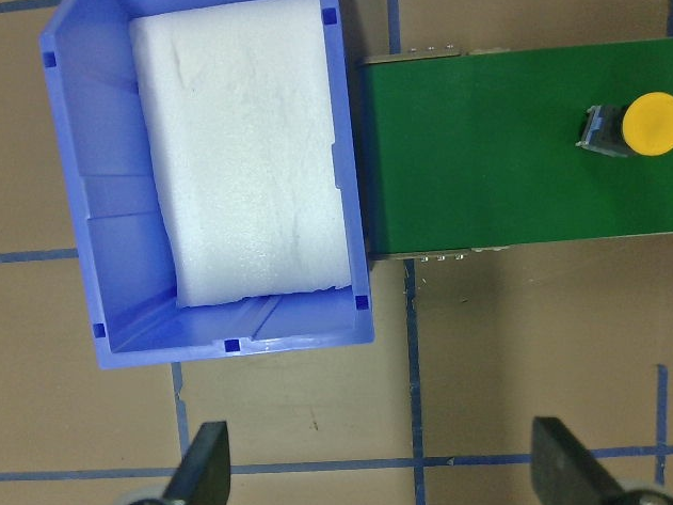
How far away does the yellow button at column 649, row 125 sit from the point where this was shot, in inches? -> 12.7 in, roughly.
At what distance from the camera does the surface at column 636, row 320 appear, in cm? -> It's about 46.5 cm away.
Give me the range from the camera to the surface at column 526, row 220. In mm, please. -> Around 399 mm.
